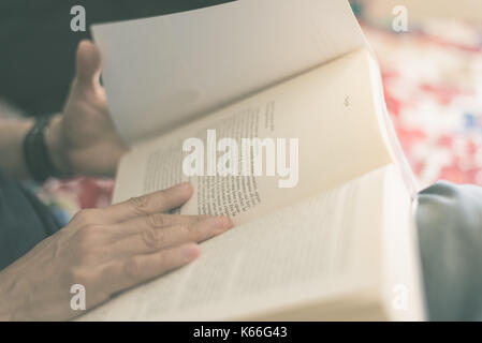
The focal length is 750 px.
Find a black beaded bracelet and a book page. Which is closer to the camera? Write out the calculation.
Black beaded bracelet: at (39, 152), depth: about 66.9 cm
Book page: at (278, 263), depth: about 42.2 cm
Comparison: 42.2 < 66.9
Closer: book page
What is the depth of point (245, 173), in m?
0.498
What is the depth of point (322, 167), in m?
0.470
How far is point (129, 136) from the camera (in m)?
0.609
